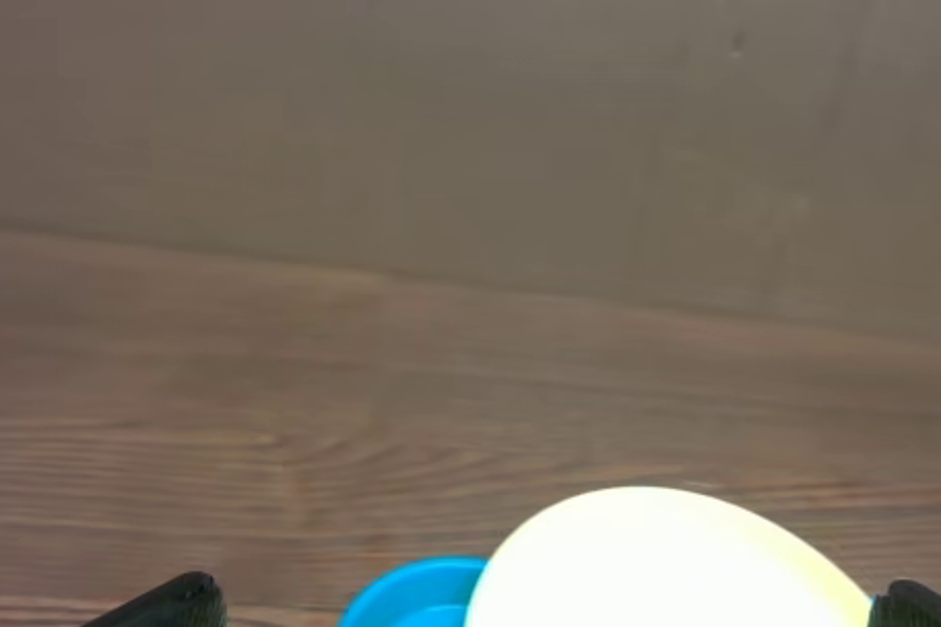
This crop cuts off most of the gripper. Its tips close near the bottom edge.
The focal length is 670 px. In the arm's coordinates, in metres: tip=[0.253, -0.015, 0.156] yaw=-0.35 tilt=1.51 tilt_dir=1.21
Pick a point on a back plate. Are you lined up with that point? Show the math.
Back plate: at (671, 619)
Spot straight below the gripper: below the picture
Gap right in the picture ~ 0.086 m
Gap up in the picture ~ 0.142 m
Picture right, in the arm's axes = (cos(yaw), sin(yaw)) = (cos(-0.35), sin(-0.35)) = (0.939, -0.343)
Picture up, in the arm's axes = (-sin(yaw), cos(yaw)) = (0.343, 0.939)
Move = gap right * picture right + gap up * picture up = 0.086 * (0.939, -0.343) + 0.142 * (0.343, 0.939) = (0.129, 0.104) m
Target = tip + move = (0.253, -0.015) + (0.129, 0.104) = (0.382, 0.089) m
Distance to move = sqrt(0.129**2 + 0.104**2) = 0.166 m
Lined up (within 0.02 m)? 0.166 >= 0.02, so no
